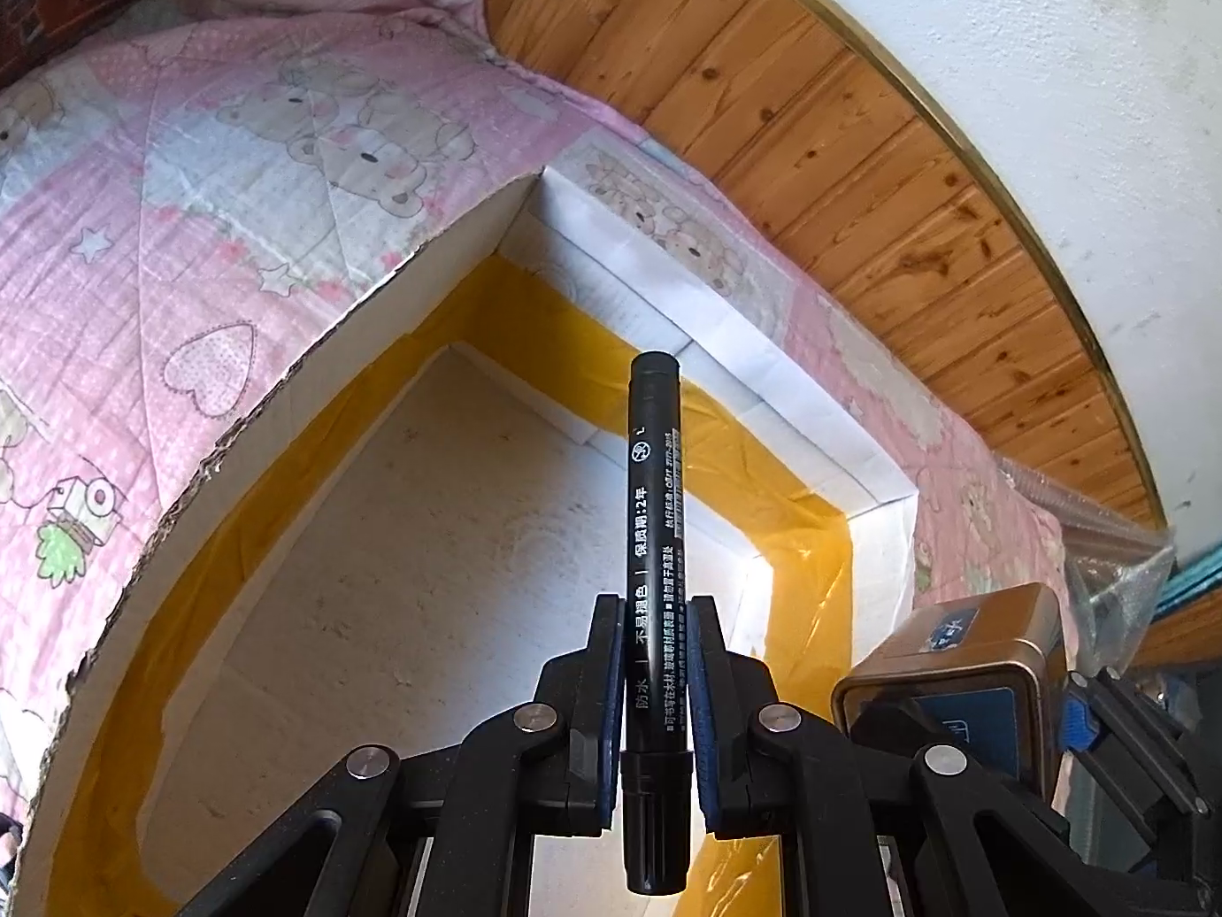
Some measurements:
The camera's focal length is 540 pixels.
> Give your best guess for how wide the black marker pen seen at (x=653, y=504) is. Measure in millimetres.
13 millimetres
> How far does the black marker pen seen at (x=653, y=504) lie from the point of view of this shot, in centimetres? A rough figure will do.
12 centimetres
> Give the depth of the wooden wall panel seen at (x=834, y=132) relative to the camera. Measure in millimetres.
434 millimetres
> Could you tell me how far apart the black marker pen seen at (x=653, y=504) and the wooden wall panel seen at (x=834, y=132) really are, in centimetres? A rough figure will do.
49 centimetres
